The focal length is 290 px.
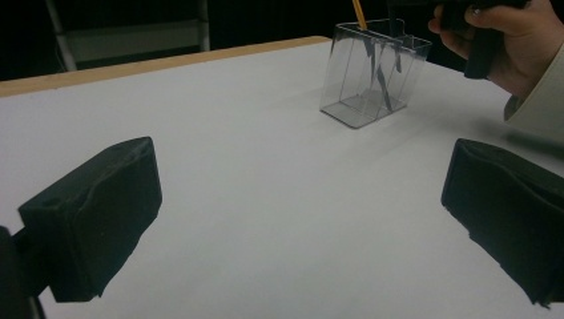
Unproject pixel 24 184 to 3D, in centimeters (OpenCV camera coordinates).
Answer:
(-19.5, 1.8, 21.7)

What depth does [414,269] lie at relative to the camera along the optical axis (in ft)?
0.64

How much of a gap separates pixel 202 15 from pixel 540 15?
5.731ft

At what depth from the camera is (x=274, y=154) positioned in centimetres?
28.1

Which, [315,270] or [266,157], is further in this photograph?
[266,157]

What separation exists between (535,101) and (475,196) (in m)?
0.31

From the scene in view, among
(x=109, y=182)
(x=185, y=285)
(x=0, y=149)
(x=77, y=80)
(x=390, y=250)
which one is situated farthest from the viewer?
(x=77, y=80)

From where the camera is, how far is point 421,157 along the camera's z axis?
0.999ft

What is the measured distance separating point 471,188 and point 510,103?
366 mm

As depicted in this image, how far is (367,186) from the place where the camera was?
258 millimetres

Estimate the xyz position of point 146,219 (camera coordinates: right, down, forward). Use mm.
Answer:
(-34, 15, 73)

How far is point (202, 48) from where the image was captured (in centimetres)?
178.7

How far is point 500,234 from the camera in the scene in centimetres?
7.0

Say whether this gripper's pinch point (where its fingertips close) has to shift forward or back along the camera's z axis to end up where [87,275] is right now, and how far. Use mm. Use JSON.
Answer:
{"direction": "back", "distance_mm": 53}

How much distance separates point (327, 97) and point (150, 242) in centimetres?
24.9

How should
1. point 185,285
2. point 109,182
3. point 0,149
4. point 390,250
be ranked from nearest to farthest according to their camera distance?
1. point 109,182
2. point 185,285
3. point 390,250
4. point 0,149

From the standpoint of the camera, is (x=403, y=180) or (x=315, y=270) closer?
(x=315, y=270)

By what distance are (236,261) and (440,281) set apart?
13.4 centimetres

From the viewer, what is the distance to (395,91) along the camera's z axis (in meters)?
0.35

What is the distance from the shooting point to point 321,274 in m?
0.18

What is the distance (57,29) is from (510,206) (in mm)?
1729

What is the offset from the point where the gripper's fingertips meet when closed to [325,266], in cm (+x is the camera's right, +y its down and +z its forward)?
(2.3, 7.5, 8.1)

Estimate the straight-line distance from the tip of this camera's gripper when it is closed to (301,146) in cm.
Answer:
19.0

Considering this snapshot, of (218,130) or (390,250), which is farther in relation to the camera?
(218,130)

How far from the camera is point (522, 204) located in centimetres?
6.3

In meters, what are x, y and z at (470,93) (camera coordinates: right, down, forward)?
(0.310, -0.109, 0.472)

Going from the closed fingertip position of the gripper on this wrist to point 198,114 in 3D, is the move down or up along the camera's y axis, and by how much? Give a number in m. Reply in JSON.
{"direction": "up", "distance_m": 0.046}
